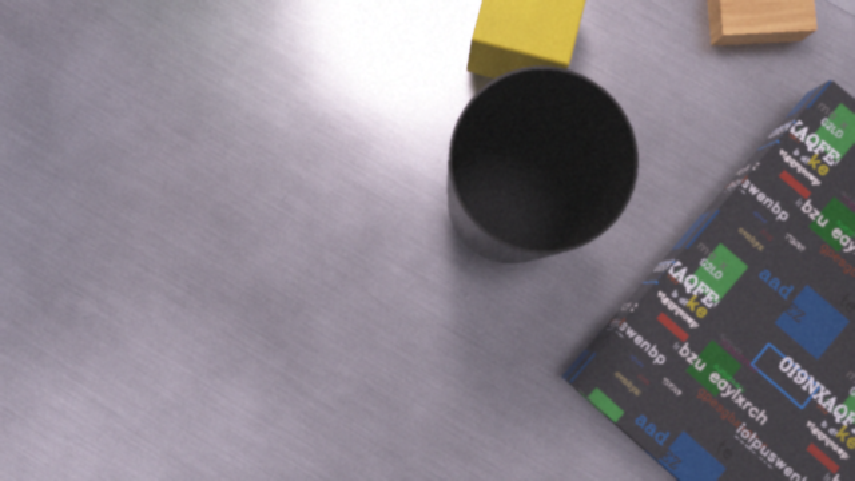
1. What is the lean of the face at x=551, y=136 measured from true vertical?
2 deg
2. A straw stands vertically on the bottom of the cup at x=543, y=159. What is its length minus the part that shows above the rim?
0.10m
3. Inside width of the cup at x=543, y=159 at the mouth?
0.06m
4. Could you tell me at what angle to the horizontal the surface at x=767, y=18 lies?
0 deg
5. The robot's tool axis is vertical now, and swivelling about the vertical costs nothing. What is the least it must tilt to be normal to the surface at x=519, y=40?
0 deg
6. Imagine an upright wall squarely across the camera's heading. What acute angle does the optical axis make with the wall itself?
5 deg
